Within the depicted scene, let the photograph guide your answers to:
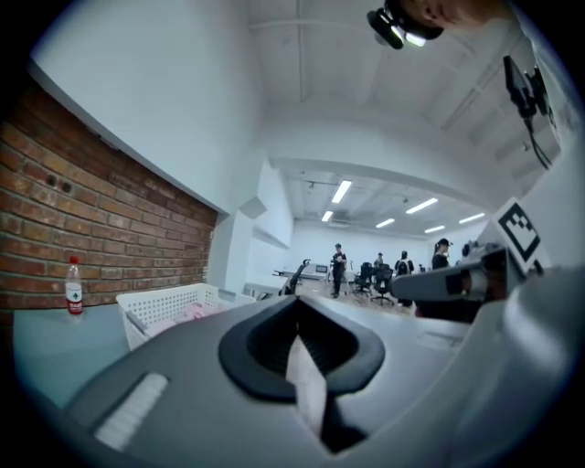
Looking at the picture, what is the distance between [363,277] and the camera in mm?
4206

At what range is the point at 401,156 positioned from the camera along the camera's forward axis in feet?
4.207

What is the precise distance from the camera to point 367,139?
53.07 inches

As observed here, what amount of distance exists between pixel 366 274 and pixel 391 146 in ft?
13.132

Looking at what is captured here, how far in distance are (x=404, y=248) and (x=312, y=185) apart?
167.91 inches

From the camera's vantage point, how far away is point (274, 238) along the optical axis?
300.1cm

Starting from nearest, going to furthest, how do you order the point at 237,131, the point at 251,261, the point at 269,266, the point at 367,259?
the point at 237,131, the point at 251,261, the point at 269,266, the point at 367,259

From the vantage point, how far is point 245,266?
143.1 cm

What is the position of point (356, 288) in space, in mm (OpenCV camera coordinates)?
(2228, 2133, 4418)

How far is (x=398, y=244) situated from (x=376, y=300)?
238.6cm

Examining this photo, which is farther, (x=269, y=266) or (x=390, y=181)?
(x=269, y=266)

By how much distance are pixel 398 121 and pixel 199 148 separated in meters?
2.430

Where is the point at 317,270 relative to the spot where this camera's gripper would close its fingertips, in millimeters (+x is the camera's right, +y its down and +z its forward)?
(564, 958, 3114)

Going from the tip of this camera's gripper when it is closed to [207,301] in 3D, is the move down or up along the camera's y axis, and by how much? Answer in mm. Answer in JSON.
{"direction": "down", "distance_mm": 238}

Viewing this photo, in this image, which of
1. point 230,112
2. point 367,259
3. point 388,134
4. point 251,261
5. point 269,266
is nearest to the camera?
point 230,112

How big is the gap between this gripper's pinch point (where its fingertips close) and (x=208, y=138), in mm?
1050

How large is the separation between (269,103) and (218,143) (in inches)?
55.32

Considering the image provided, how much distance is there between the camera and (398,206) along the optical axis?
355.9 centimetres

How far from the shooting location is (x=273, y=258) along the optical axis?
3.524m

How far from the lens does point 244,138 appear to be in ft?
3.877

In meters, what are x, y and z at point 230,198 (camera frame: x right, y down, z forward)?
(-0.552, -0.259, 1.134)

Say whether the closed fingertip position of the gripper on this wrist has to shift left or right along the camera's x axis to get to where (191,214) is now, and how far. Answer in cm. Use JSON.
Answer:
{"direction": "left", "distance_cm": 73.5}

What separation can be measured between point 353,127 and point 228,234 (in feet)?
6.040

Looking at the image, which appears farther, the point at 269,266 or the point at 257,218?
the point at 269,266

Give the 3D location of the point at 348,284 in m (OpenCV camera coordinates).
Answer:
(1.968, 2.035, 4.574)

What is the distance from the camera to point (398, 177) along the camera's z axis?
52.33 inches

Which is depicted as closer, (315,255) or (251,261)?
(251,261)
